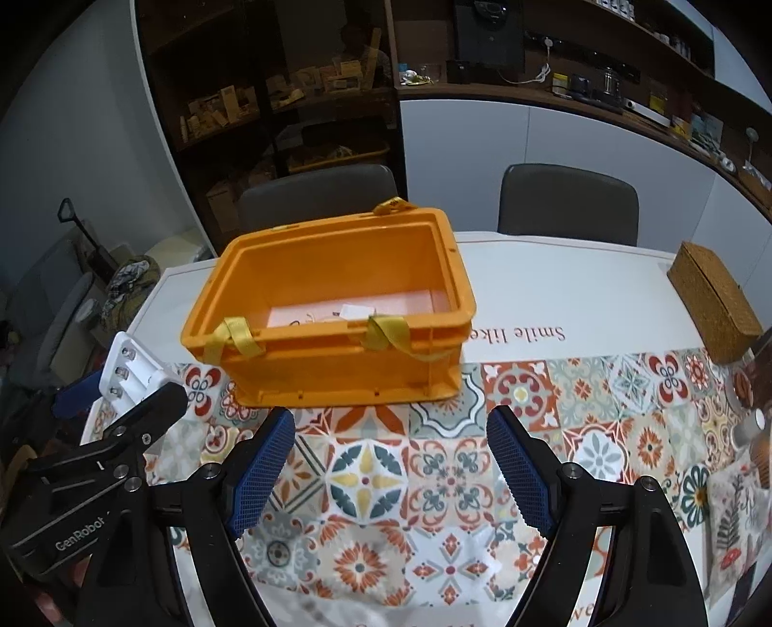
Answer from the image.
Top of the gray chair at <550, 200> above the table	124 mm
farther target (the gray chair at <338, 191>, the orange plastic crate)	The gray chair
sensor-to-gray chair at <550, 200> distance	509 mm
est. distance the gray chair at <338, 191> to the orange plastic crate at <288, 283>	288 mm
